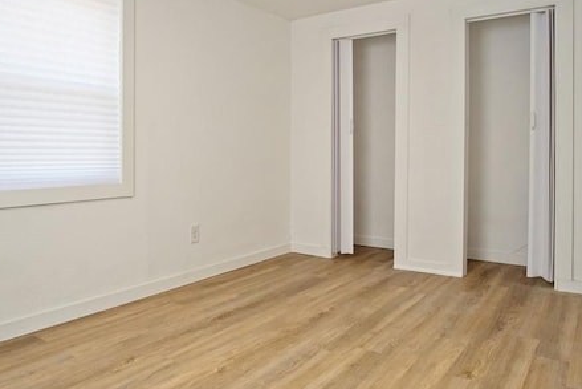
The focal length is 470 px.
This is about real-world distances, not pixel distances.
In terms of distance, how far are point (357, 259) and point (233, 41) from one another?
2.31 metres

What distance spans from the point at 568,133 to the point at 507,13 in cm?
103

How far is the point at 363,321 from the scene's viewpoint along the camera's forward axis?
9.48 feet

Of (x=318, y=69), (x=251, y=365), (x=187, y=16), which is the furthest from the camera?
(x=318, y=69)

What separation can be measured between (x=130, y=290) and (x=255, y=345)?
1144 mm

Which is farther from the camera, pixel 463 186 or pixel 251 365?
pixel 463 186

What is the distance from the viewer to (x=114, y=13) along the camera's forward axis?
300 cm

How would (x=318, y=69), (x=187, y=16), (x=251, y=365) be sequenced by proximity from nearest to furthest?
(x=251, y=365) → (x=187, y=16) → (x=318, y=69)

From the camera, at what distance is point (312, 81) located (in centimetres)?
467

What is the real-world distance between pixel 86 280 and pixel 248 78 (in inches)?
87.5

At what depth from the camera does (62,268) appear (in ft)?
9.23

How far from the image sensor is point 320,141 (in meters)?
4.67

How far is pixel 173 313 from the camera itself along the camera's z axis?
2.98 meters

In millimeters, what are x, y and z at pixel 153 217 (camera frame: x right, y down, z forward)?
(-983, 158, 3363)

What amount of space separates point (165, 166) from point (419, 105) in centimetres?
219

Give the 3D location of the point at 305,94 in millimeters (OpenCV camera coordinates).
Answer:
(145, -1001, 4712)

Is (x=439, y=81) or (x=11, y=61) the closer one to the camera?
(x=11, y=61)

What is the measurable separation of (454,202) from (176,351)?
8.42 ft

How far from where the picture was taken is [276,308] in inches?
123

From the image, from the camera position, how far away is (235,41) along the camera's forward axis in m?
4.05

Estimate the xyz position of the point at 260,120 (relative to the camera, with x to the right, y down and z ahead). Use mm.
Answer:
(-287, -700, 4411)

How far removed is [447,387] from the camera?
2.10m

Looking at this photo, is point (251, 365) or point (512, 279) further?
point (512, 279)
